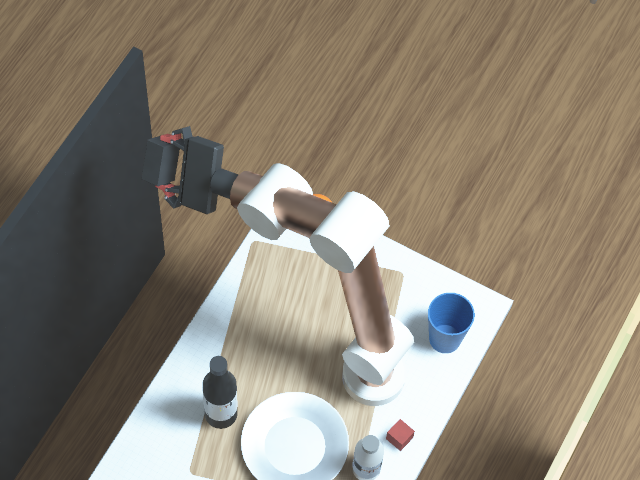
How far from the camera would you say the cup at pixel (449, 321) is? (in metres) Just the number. 3.08
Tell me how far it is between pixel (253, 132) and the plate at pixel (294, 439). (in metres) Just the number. 1.21
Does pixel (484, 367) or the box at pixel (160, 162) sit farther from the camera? pixel (484, 367)
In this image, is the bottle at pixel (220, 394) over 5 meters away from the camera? No.
